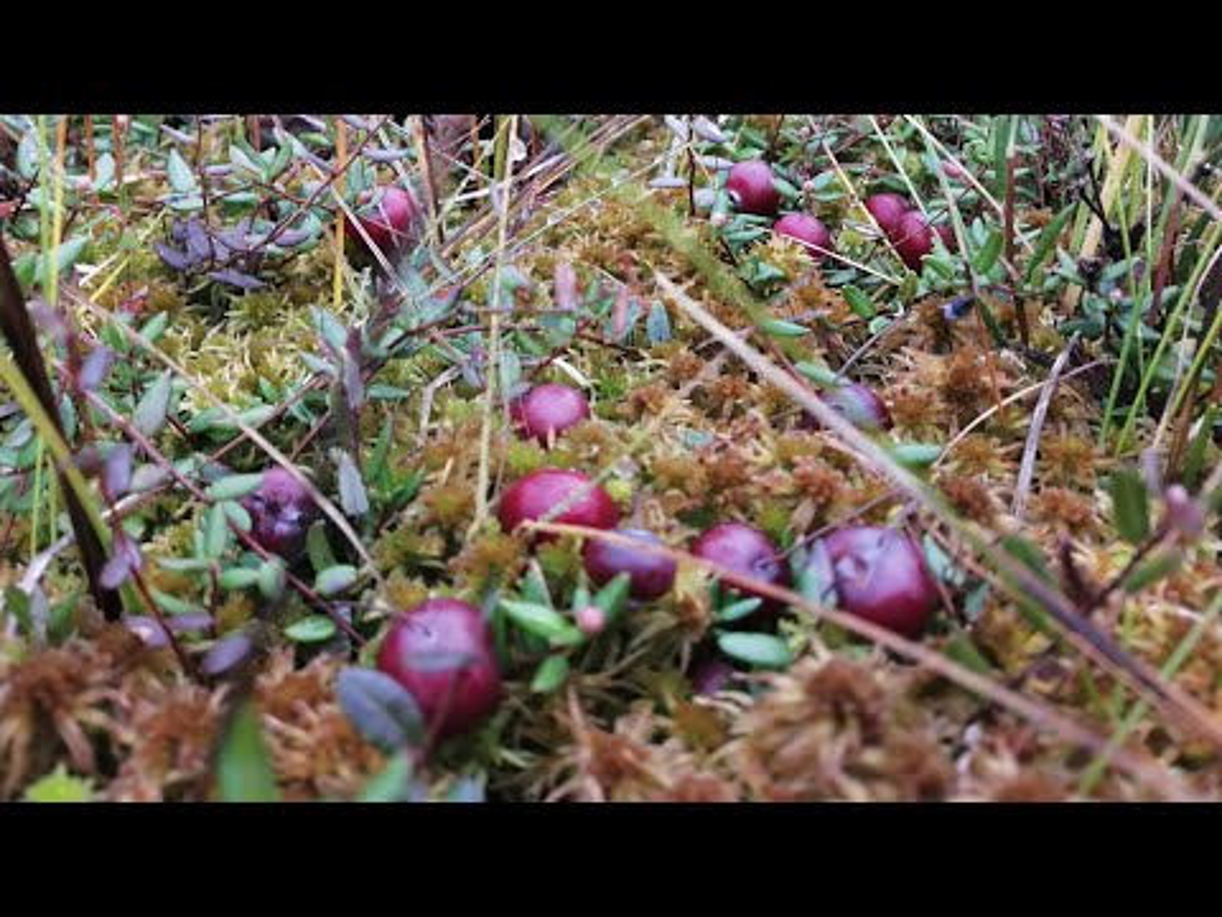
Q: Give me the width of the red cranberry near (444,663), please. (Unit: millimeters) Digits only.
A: 10
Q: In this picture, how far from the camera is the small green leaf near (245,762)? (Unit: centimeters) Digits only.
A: 14.6
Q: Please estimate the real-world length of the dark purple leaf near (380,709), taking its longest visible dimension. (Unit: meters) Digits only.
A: 0.011
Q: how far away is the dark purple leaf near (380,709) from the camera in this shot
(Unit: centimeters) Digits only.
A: 17.7
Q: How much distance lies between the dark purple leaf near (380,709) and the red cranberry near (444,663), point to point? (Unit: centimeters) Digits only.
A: 0.9
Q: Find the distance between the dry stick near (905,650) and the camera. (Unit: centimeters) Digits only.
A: 17.5
